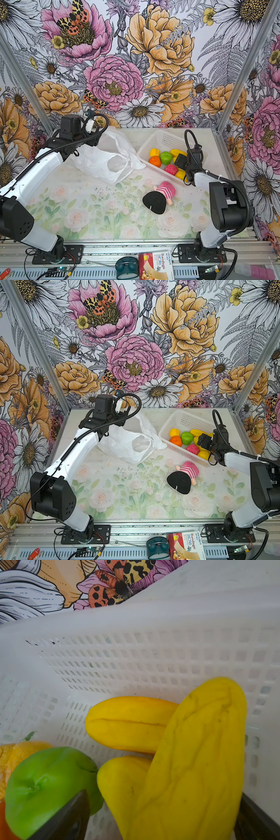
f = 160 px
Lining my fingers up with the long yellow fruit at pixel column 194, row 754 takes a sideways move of 18 millimetres right.
